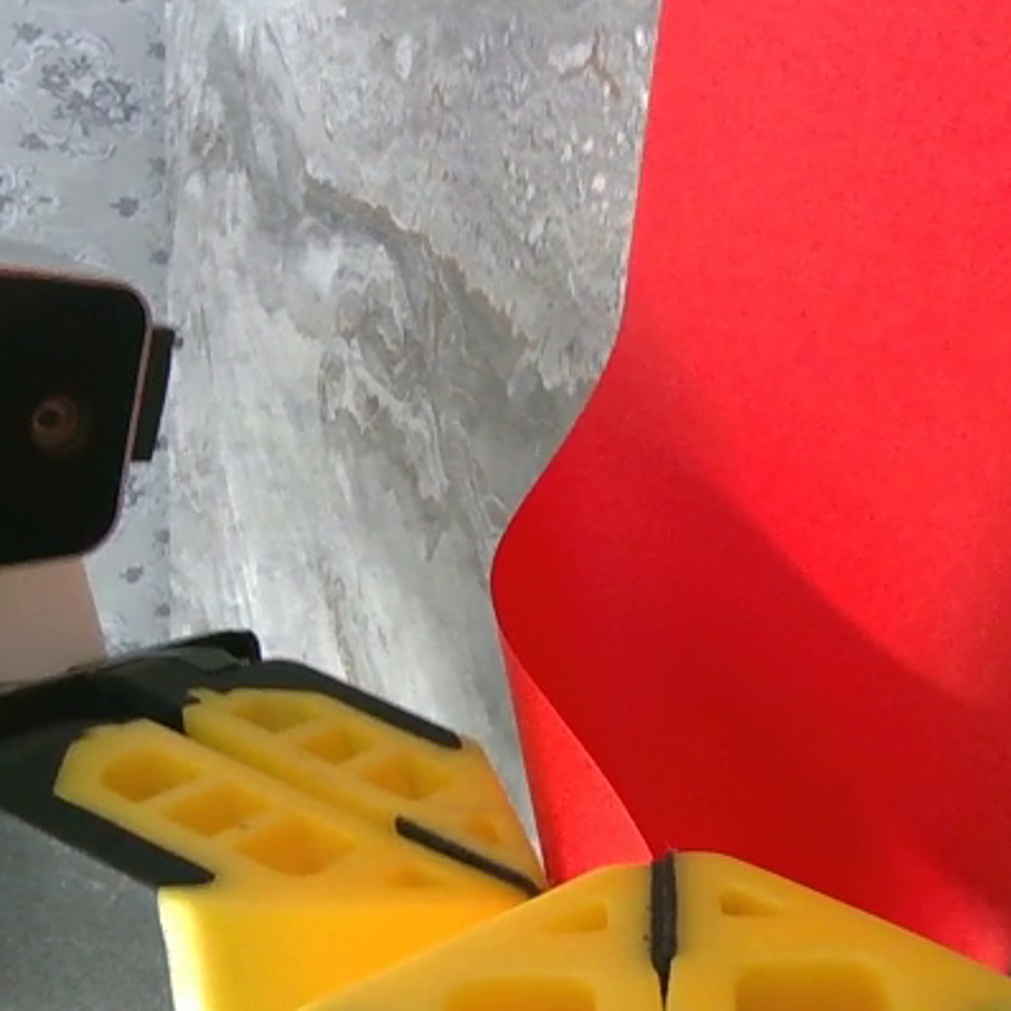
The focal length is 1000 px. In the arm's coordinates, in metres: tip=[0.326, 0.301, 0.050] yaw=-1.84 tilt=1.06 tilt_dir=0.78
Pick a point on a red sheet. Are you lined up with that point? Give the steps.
Red sheet: pixel (819, 572)
Where the gripper would land if lowered straight down: (907, 846)
Gap right in the picture ~ -0.013 m
Gap up in the picture ~ 0.031 m
Picture right, in the arm's axes = (cos(yaw), sin(yaw)) = (cos(-1.84), sin(-1.84)) = (-0.266, -0.964)
Picture up, in the arm's axes = (-sin(yaw), cos(yaw)) = (0.964, -0.266)
Move = gap right * picture right + gap up * picture up = -0.013 * (-0.266, -0.964) + 0.031 * (0.964, -0.266) = (0.033, 0.004) m
Goal = tip + move = (0.326, 0.301) + (0.033, 0.004) = (0.359, 0.305) m
Length of the move = sqrt(0.033**2 + 0.004**2) = 0.033 m
Lined up (within 0.02 m)? 0.033 >= 0.02, so no
